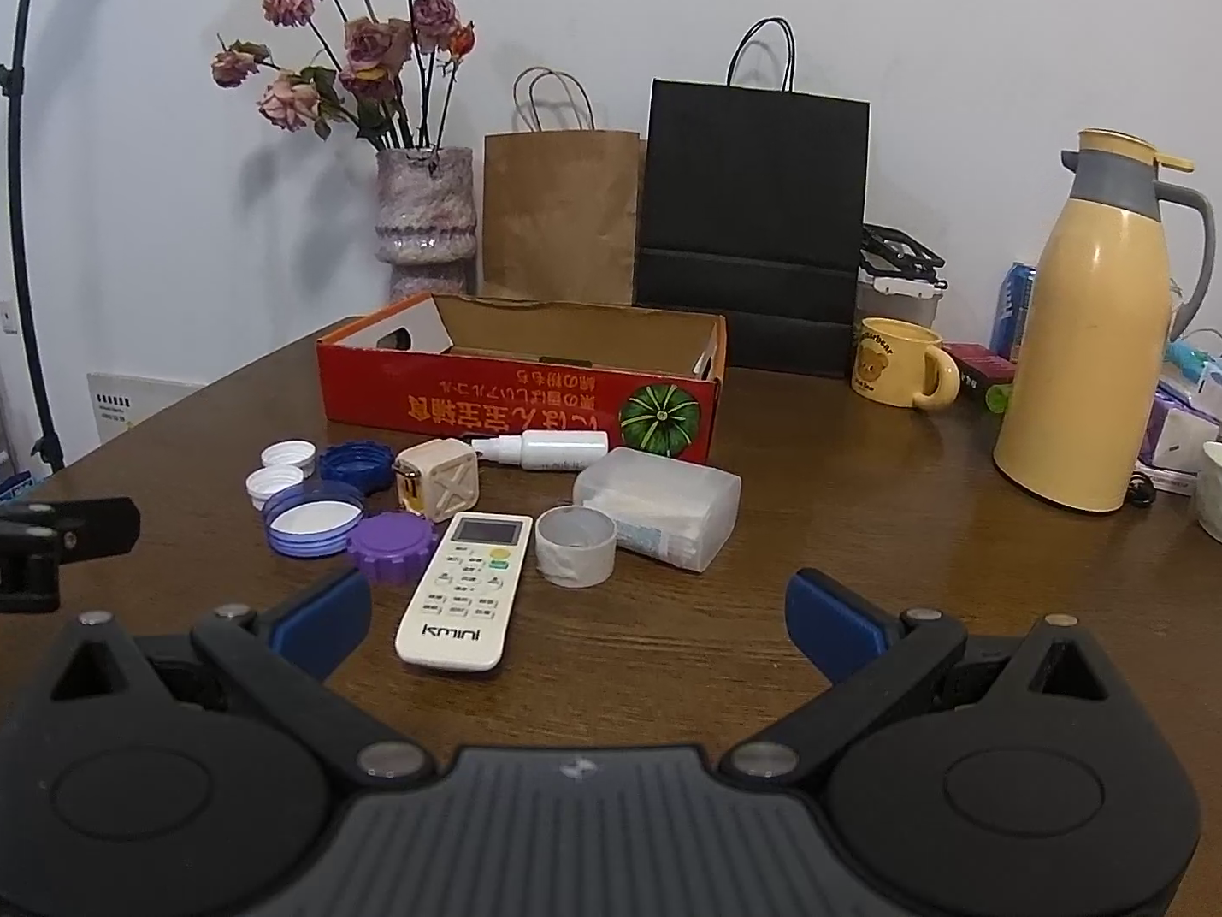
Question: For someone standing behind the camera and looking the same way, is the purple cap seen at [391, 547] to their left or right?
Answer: Left

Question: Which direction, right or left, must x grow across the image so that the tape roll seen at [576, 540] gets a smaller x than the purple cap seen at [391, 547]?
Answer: Left

